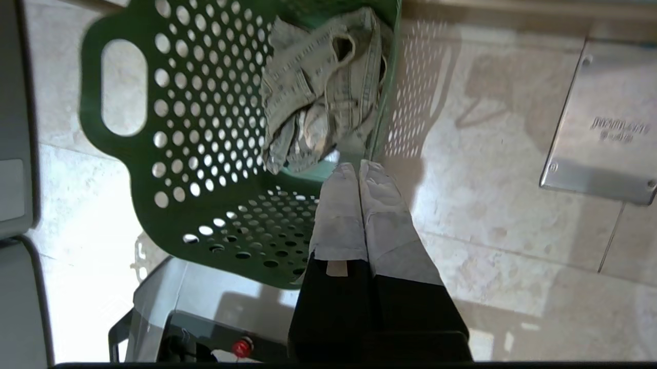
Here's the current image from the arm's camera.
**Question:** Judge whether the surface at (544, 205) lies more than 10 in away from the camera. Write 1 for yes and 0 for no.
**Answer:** 1

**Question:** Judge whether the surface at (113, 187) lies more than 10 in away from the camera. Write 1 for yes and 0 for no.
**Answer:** 1

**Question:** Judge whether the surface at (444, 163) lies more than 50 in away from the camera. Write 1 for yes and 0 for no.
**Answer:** 0

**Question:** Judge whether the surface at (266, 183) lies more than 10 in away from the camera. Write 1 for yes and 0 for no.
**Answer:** 1

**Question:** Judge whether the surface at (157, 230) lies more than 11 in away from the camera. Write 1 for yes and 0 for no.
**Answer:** 1

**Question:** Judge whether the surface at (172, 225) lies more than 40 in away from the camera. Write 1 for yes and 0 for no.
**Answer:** 0

